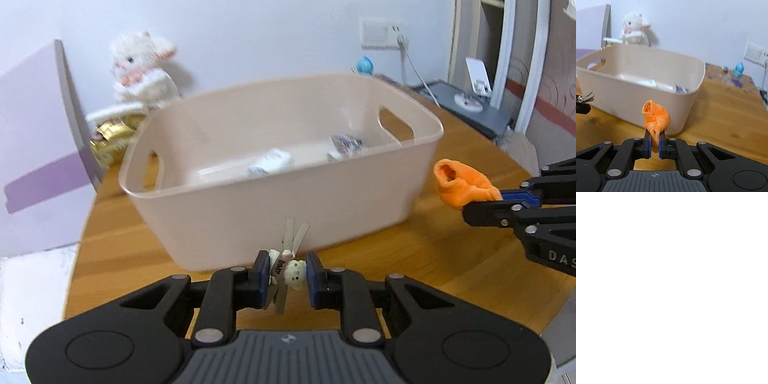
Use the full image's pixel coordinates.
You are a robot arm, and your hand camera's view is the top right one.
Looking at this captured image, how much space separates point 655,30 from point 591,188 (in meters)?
0.744

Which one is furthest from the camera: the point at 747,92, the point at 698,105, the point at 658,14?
the point at 658,14

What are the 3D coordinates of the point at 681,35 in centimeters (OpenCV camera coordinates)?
(5.3, -31.6, 65.0)

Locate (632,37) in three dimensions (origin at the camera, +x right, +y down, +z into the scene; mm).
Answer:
(-177, -281, 575)

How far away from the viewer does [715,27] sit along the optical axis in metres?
0.582

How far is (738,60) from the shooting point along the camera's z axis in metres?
0.637

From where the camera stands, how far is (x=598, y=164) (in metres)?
0.057

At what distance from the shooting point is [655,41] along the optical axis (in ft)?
2.303

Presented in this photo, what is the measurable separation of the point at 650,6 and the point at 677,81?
488 mm

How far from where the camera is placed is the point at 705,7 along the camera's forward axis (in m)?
0.539

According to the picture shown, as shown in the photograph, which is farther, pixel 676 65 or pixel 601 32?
pixel 601 32

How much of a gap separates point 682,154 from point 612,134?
228 millimetres

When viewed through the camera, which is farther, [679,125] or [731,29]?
[731,29]

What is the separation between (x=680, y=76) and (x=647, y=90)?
0.668 feet

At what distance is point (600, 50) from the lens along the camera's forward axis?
34.5 centimetres

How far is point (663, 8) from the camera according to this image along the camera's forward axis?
589 millimetres

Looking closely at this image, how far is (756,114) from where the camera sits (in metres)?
0.383
